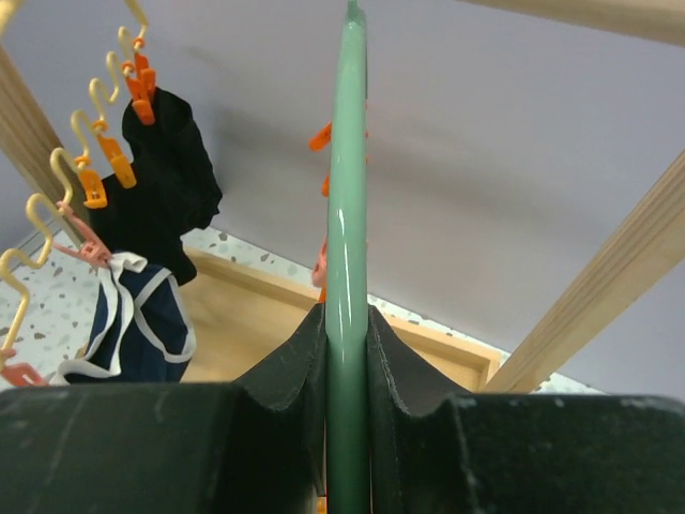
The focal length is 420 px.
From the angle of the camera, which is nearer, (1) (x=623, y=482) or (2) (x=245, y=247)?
(1) (x=623, y=482)

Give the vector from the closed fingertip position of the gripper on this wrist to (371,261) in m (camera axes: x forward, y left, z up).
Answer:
(0.513, -0.034, 0.021)

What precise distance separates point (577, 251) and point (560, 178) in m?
0.102

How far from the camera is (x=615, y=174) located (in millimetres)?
392

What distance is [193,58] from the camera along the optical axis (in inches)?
20.49

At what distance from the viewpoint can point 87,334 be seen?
2.171 ft

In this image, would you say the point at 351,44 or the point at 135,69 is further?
the point at 135,69

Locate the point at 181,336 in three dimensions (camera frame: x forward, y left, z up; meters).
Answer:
(0.522, 0.211, -0.091)

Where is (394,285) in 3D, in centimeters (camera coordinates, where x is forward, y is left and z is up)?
(68.2, -7.0, -3.5)

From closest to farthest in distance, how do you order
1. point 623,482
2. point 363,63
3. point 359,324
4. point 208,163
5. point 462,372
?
point 623,482 < point 359,324 < point 363,63 < point 208,163 < point 462,372

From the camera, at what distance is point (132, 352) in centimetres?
41.7

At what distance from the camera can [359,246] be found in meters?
0.119

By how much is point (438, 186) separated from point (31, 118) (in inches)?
16.51

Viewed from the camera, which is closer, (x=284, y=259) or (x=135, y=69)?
(x=135, y=69)

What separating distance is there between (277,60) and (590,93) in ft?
1.044

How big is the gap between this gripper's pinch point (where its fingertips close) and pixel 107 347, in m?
0.318

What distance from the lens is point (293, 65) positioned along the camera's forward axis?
464mm

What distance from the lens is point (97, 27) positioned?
0.555 metres

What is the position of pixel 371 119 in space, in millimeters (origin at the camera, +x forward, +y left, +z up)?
(470, -23, 161)

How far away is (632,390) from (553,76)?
0.505 meters

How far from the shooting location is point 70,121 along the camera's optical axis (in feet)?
2.510

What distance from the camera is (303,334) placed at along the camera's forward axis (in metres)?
0.115

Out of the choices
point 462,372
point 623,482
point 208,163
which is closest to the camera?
point 623,482

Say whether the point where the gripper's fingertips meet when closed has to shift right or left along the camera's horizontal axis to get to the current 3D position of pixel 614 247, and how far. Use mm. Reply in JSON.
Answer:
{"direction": "right", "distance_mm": 168}

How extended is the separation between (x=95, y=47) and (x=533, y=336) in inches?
26.53

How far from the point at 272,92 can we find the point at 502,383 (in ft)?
1.376

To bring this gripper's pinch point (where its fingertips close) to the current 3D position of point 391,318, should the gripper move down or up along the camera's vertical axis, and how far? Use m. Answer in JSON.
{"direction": "down", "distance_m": 0.066}
